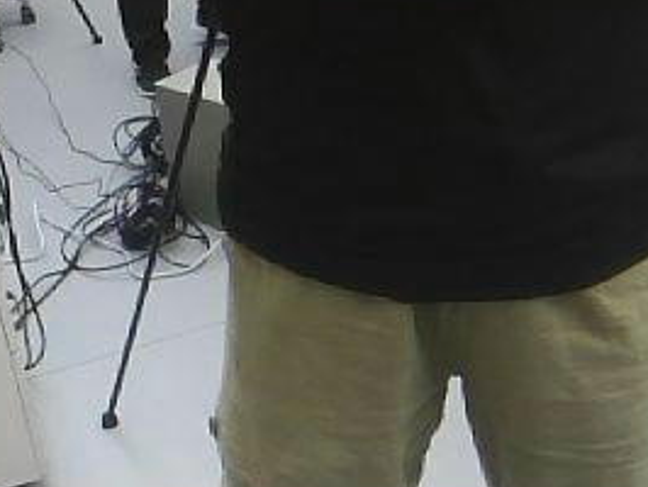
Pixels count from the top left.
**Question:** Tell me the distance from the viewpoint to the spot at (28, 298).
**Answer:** About 97.3 inches from the camera.

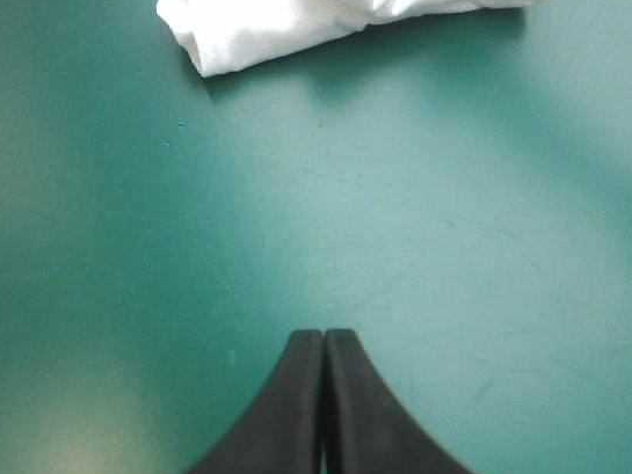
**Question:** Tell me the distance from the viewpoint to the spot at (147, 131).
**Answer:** About 14.1 inches from the camera.

